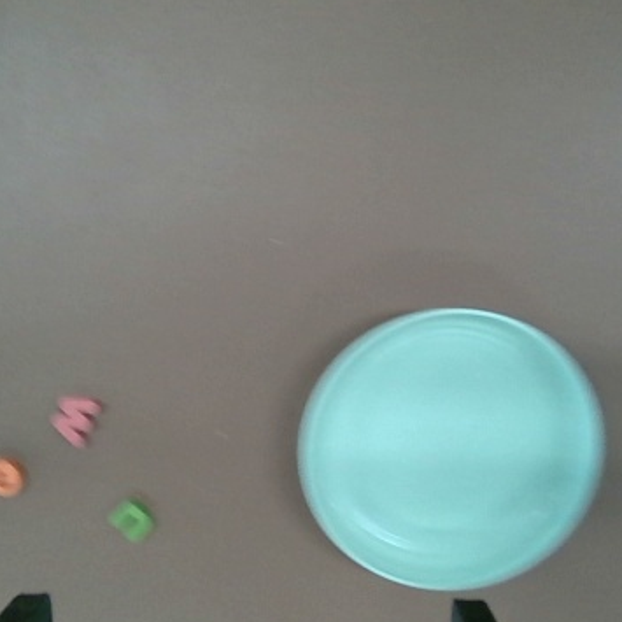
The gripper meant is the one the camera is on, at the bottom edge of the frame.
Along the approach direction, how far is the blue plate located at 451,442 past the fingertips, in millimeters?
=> 303 mm
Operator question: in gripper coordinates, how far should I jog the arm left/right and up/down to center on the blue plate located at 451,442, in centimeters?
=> right by 11.7 cm, down by 2.8 cm
